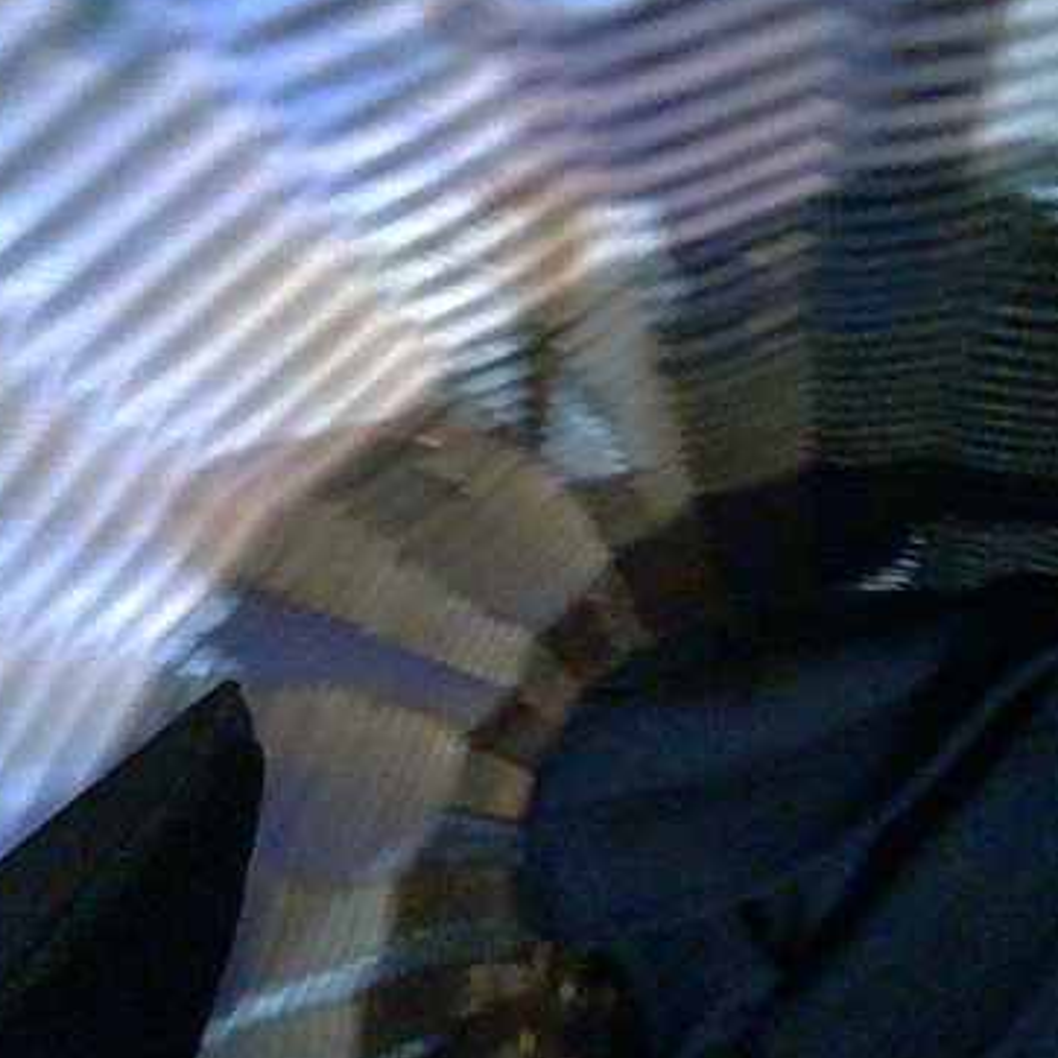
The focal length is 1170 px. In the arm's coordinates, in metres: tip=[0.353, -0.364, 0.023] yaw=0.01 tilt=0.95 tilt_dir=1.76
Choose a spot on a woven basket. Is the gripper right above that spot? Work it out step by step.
Woven basket: pixel (115, 249)
Going straight down, the gripper lands at: (845, 858)
Gap right in the image: about -0.069 m
Gap up in the image: about 0.055 m
Image right, in the arm's axes = (cos(yaw), sin(yaw)) = (cos(0.01), sin(0.01)) = (1.000, 0.010)
Image up, in the arm's axes = (-sin(yaw), cos(yaw)) = (-0.010, 1.000)
Move = gap right * image right + gap up * image up = -0.069 * (1.000, 0.010) + 0.055 * (-0.010, 1.000) = (-0.070, 0.054) m
Target = tip + move = (0.353, -0.364) + (-0.070, 0.054) = (0.283, -0.310) m
Length of the move = sqrt((-0.070)^2 + 0.054^2) = 0.088 m
Lined up (within 0.02 m)? 0.088 >= 0.02, so no
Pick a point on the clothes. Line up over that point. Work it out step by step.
Clothes: pixel (936, 863)
Going straight down, the gripper lands at: (845, 858)
Gap right in the image: about 0.023 m
Gap up in the image: about -0.001 m
Image right, in the arm's axes = (cos(yaw), sin(yaw)) = (cos(0.01), sin(0.01)) = (1.000, 0.010)
Image up, in the arm's axes = (-sin(yaw), cos(yaw)) = (-0.010, 1.000)
Move = gap right * image right + gap up * image up = 0.023 * (1.000, 0.010) + (-0.001) * (-0.010, 1.000) = (0.023, -0.001) m
Target = tip + move = (0.353, -0.364) + (0.023, -0.001) = (0.376, -0.365) m
Length of the move = sqrt(0.023^2 + (-0.001)^2) = 0.023 m
Already lined up (within 0.02 m)? 0.023 >= 0.02, so no
